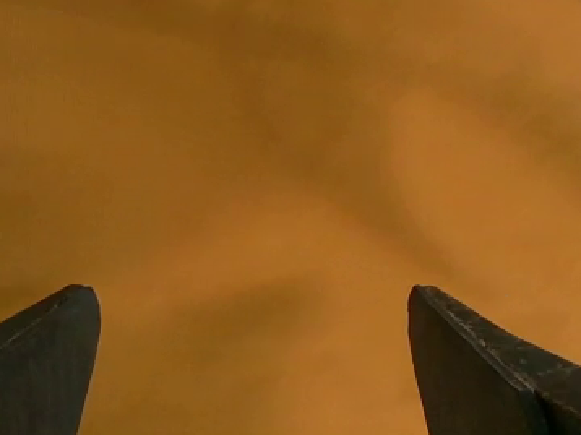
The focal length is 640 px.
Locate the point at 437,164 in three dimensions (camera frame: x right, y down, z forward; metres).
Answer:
(0.046, -0.016, 0.199)

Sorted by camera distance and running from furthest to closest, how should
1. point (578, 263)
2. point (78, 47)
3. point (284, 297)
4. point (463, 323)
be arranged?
point (578, 263) → point (284, 297) → point (78, 47) → point (463, 323)

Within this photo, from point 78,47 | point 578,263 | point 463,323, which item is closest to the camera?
point 463,323

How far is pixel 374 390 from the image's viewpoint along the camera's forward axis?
21.5cm

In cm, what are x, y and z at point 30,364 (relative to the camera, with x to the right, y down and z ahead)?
(-4.5, 2.5, 10.7)

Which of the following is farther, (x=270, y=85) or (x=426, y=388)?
(x=270, y=85)

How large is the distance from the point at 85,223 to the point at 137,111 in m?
0.03

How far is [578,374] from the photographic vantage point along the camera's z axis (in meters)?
0.09

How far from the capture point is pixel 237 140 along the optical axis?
0.18m

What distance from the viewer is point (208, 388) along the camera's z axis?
19.4 cm

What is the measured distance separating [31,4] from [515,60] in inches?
5.47

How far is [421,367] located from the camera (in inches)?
5.37

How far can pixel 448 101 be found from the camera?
0.19m

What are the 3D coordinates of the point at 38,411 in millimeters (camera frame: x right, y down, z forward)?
(-45, 34, 111)

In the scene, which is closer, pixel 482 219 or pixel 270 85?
pixel 270 85

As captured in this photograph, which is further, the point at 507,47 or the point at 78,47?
the point at 507,47

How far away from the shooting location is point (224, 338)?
0.19 meters

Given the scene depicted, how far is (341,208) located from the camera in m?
0.19

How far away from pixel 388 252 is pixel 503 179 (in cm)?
4.5

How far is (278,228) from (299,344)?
40 millimetres

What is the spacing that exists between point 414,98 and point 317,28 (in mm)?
37

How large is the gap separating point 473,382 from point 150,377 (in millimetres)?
112

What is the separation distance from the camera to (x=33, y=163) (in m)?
0.16
